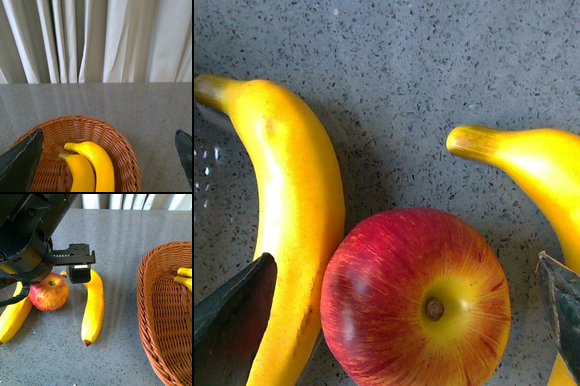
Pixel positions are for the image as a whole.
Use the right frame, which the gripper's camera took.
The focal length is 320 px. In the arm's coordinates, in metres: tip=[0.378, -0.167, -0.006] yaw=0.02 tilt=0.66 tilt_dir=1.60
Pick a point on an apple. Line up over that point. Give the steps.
Apple: pixel (415, 298)
Where the gripper would land: (402, 264)
Gap right in the picture ≈ 0.005 m
Gap up in the picture ≈ -0.011 m
Picture right, in the arm's axes = (cos(yaw), sin(yaw)) = (cos(0.02), sin(0.02)) = (1.000, 0.020)
Picture up, in the arm's axes = (-sin(yaw), cos(yaw)) = (-0.020, 1.000)
Move = gap right × picture right + gap up × picture up = 0.005 × (1.000, 0.020) + (-0.011) × (-0.020, 1.000) = (0.005, -0.011) m
Goal = tip + move = (0.378, -0.167) + (0.005, -0.011) = (0.383, -0.178) m
Distance to move = √(0.005² + (-0.011)²) = 0.012 m
Lined up to begin with (within 0.02 m)? 0.012 < 0.02, so yes
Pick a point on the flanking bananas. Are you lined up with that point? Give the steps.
Flanking bananas: pixel (290, 202)
Where the gripper would land: (402, 264)
Gap right in the picture ≈ -0.046 m
Gap up in the picture ≈ 0.024 m
Picture right, in the arm's axes = (cos(yaw), sin(yaw)) = (cos(0.02), sin(0.02)) = (1.000, 0.020)
Picture up, in the arm's axes = (-sin(yaw), cos(yaw)) = (-0.020, 1.000)
Move = gap right × picture right + gap up × picture up = -0.046 × (1.000, 0.020) + 0.024 × (-0.020, 1.000) = (-0.046, 0.023) m
Goal = tip + move = (0.378, -0.167) + (-0.046, 0.023) = (0.332, -0.144) m
Distance to move = √((-0.046)² + 0.023²) = 0.051 m
Lined up (within 0.02 m)? 0.051 ≥ 0.02, so no
